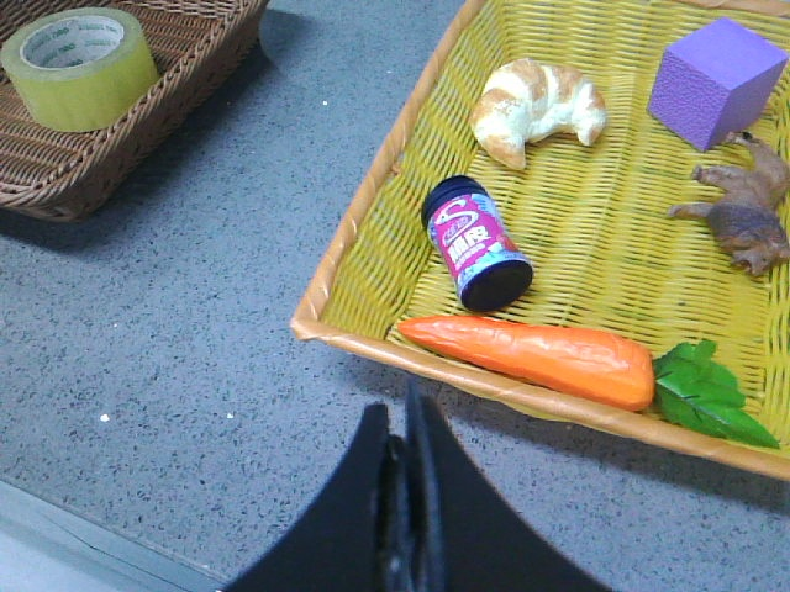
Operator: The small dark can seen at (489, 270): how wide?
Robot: Approximately 0.041 meters.
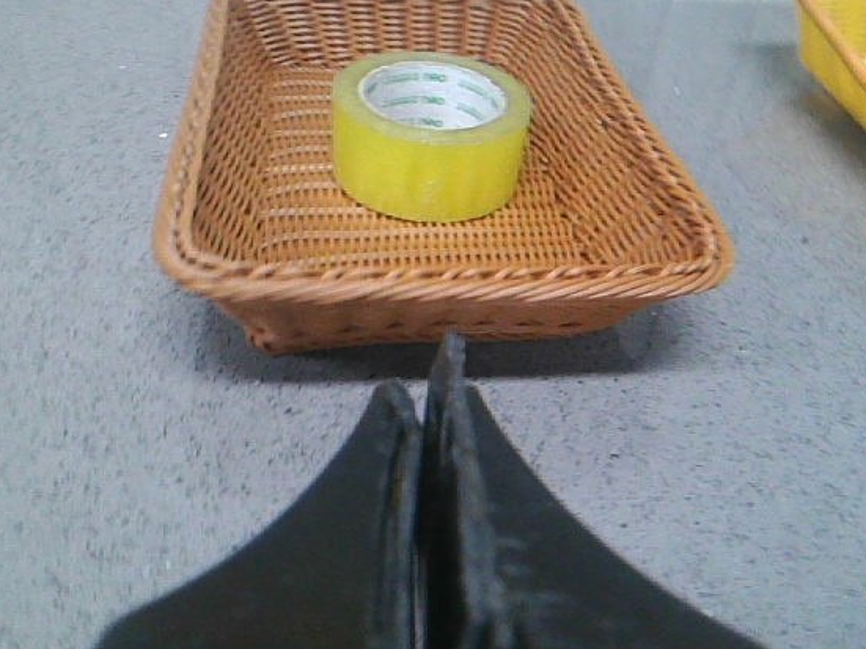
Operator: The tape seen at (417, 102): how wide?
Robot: Approximately 0.102 meters.
